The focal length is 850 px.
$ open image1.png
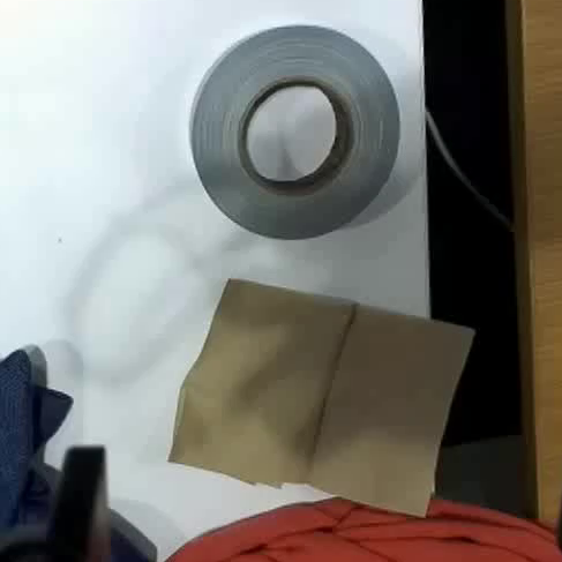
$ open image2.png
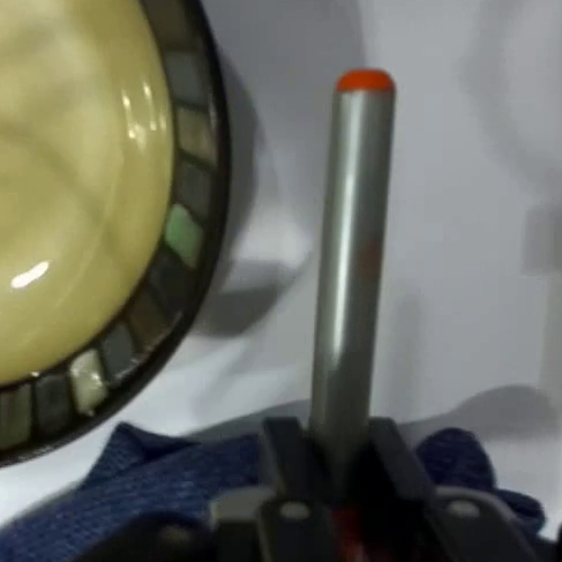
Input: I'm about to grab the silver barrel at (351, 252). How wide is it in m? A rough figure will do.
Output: 0.01 m
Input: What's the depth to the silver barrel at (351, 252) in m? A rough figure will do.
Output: 0.14 m
